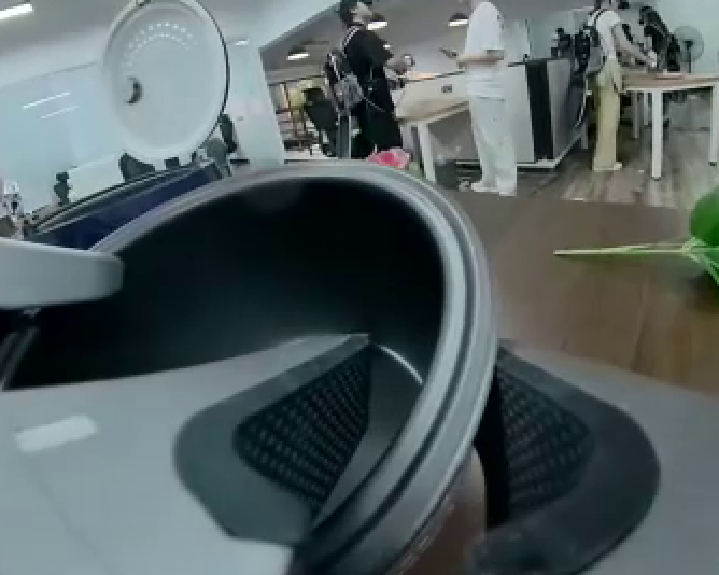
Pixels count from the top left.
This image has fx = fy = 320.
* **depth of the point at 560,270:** 36.0 cm
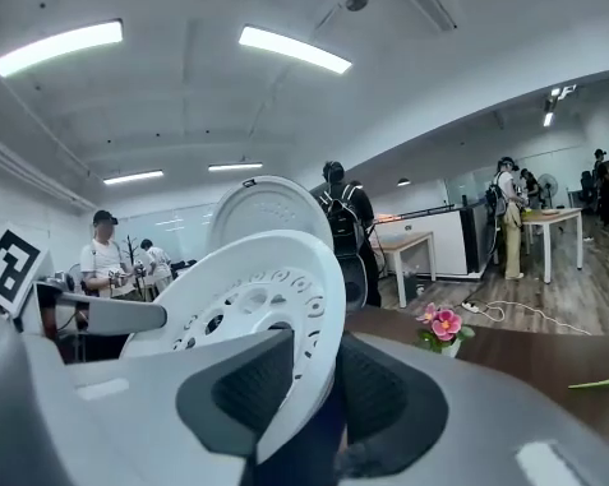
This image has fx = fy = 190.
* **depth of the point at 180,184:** 463.5 cm
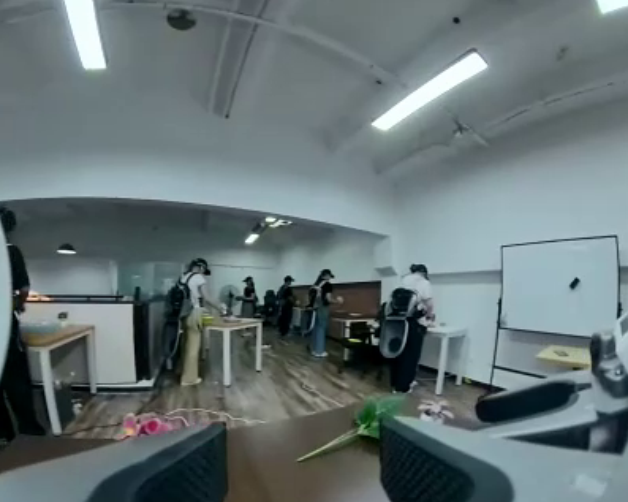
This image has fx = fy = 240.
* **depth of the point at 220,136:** 282.7 cm
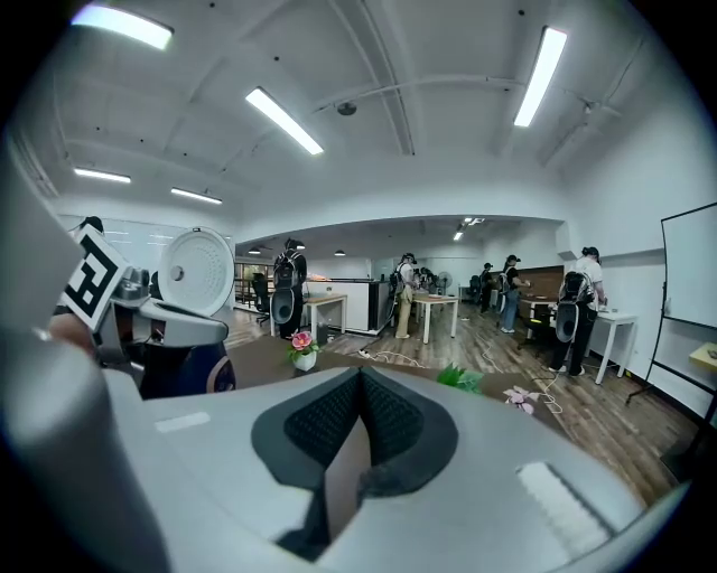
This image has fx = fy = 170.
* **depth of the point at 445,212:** 242.9 cm
